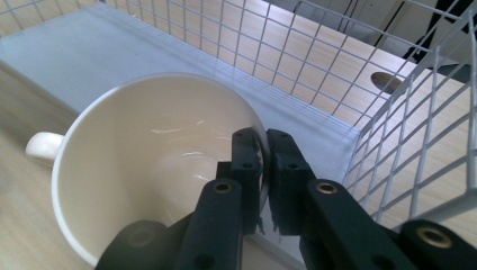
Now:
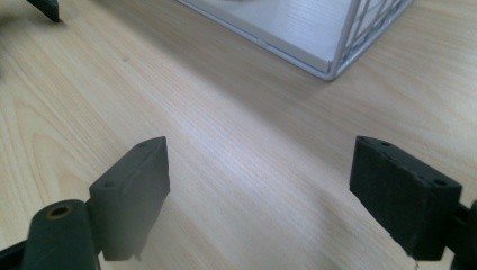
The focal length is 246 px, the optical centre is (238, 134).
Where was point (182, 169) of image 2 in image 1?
out of view
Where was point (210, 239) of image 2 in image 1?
out of view
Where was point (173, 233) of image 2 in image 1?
out of view
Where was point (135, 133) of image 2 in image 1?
out of view
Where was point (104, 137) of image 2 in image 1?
out of view
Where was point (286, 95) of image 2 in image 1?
out of view
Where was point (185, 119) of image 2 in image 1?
out of view
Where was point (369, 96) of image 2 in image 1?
out of view
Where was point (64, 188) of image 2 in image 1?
out of view
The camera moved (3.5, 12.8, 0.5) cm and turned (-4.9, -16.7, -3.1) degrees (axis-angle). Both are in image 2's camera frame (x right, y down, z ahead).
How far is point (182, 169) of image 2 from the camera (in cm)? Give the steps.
Same point in image 1: out of view, so can't triangulate
Estimated depth ≈ 13.9 cm
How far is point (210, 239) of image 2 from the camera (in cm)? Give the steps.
Same point in image 1: out of view, so can't triangulate
Estimated depth ≈ 11.8 cm
